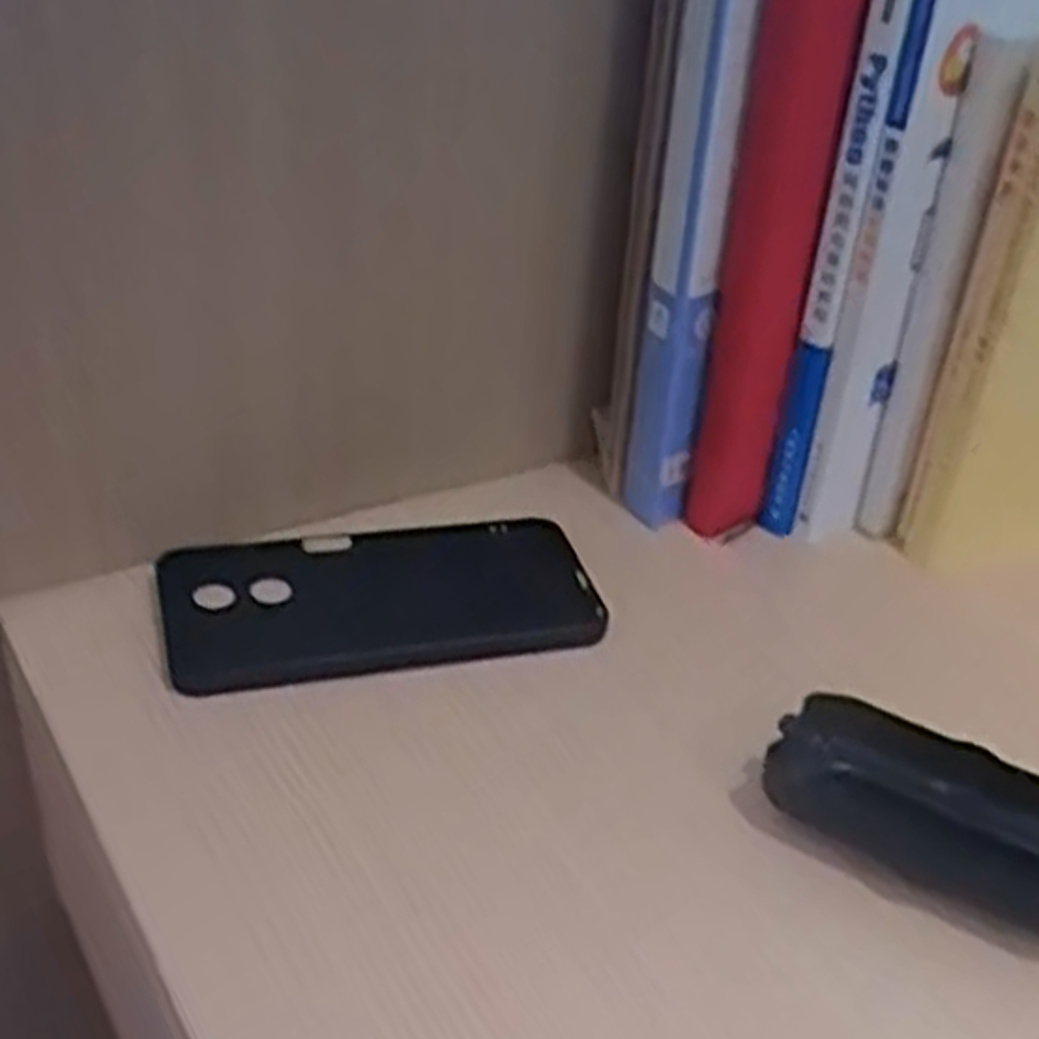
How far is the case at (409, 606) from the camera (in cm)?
51.7
